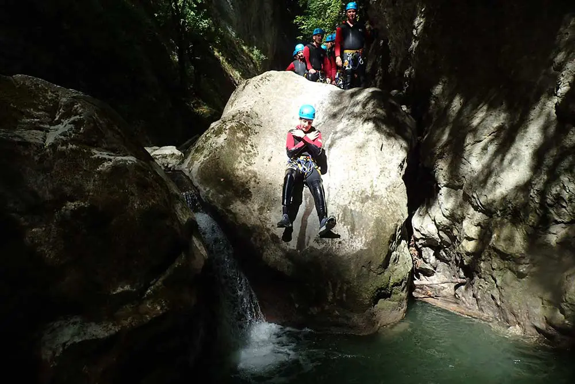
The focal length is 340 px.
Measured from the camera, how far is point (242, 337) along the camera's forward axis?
4.88 meters

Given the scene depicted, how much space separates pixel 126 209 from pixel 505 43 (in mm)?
5760

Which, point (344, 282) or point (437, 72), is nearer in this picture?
point (344, 282)

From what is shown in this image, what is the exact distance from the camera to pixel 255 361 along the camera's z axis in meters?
4.50

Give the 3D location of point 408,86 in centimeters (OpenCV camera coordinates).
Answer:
(262, -228, 731)

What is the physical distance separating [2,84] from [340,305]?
4816 mm

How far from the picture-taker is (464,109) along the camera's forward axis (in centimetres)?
568

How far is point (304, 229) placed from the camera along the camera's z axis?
17.7ft

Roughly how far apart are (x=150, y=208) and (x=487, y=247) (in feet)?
15.4

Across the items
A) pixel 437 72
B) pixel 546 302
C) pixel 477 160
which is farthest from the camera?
pixel 437 72

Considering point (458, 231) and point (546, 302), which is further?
point (458, 231)

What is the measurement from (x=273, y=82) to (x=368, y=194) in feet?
10.5

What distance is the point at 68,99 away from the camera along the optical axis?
138 inches

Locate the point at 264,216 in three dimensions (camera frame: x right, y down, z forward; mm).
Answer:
(-366, 389, 5434)

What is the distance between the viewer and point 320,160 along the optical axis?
6.00 metres

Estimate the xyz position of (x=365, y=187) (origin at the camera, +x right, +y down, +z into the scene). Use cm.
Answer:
(132, -8, 570)

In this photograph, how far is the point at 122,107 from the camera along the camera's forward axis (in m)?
8.61

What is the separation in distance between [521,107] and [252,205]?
423cm

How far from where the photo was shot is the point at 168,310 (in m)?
3.46

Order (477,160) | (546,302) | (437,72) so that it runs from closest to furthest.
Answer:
(546,302) < (477,160) < (437,72)

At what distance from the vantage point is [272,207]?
552 centimetres

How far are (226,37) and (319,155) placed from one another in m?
13.3

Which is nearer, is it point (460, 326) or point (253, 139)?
point (460, 326)
